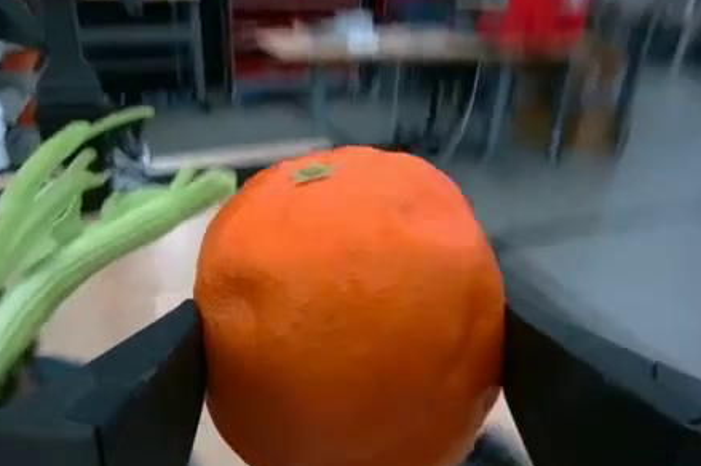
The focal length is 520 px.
Identify whether the end effector should move up or down in the wrist image to point at the orange at (353, 315).
Up, toward the orange at (353, 315).
Can you tell how far the orange at (353, 315) is from the camera? Measure in mm.
Roughly 82 mm from the viewpoint.
